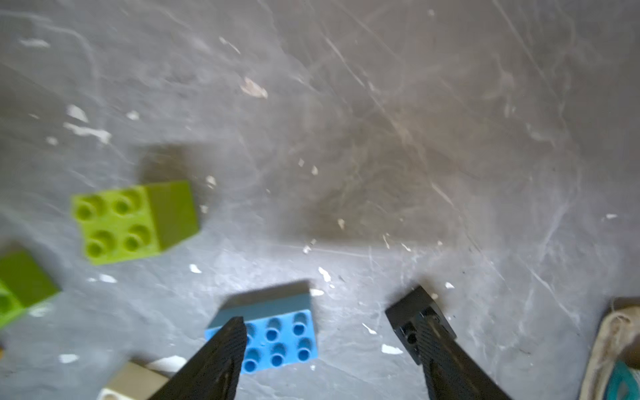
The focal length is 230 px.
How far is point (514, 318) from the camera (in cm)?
17.5
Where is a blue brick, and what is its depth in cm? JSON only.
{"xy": [278, 321], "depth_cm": 14.1}
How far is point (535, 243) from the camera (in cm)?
16.9
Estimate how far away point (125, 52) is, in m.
0.13
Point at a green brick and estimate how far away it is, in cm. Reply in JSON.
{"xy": [134, 221], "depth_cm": 10.7}
